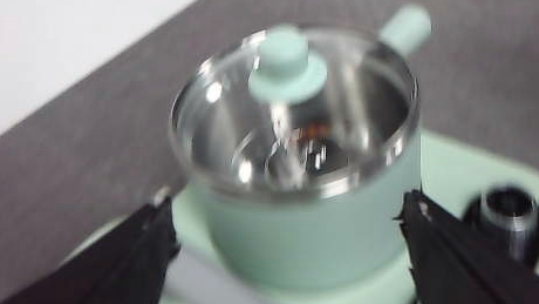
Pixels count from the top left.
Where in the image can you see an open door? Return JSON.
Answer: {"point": null}
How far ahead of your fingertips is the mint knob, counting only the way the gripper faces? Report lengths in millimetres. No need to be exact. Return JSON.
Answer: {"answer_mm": 188}
